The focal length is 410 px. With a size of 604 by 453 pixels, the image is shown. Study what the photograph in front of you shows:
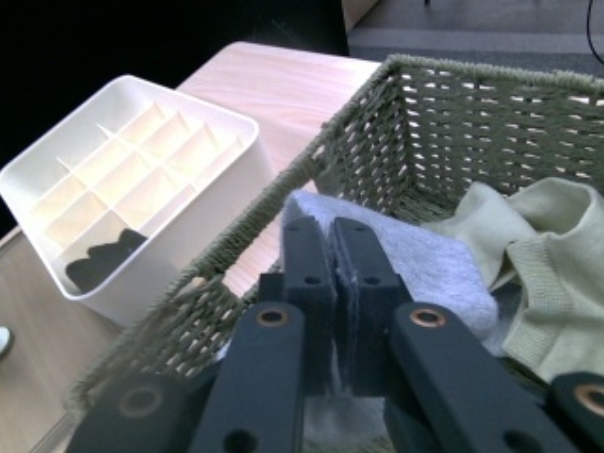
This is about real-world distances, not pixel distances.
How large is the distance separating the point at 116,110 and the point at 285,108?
0.219 meters

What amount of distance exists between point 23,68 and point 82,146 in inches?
35.38

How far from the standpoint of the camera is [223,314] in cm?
23.0

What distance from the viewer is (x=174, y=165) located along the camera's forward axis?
411mm

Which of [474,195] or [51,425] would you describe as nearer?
[474,195]

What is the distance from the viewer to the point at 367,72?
18.34 inches

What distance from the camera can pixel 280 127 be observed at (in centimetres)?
45.9

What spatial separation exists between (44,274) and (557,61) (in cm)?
150.1

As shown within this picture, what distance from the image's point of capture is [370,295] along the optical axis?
7.7 cm

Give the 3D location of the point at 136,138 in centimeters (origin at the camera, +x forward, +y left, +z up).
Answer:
(48.2, 19.8, 10.5)

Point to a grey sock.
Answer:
(435,268)

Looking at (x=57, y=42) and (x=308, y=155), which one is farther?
(x=57, y=42)

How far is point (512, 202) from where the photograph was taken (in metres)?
0.249

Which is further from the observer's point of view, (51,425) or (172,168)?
(172,168)

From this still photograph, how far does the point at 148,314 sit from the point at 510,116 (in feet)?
0.720

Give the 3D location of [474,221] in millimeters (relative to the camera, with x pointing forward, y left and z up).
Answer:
(251, -104, 3)

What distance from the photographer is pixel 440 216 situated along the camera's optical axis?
311 millimetres

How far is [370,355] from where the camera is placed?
7.9cm
